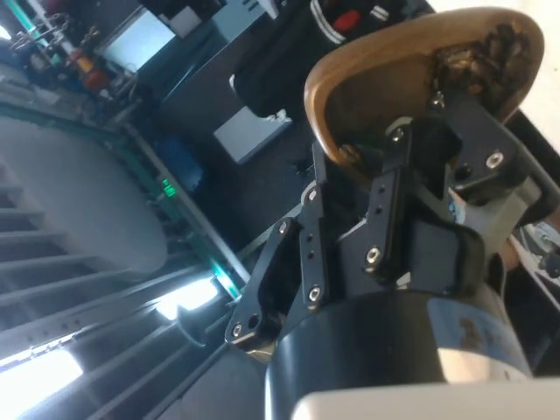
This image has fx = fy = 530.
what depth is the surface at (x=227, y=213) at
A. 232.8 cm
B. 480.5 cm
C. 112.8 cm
B
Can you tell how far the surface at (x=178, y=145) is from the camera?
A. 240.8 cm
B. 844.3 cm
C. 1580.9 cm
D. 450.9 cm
D
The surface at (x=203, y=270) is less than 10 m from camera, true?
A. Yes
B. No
A
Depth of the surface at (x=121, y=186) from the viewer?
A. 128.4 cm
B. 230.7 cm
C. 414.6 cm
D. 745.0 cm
C
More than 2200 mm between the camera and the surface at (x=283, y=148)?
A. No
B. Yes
B
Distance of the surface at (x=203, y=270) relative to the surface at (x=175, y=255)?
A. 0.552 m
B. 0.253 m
B
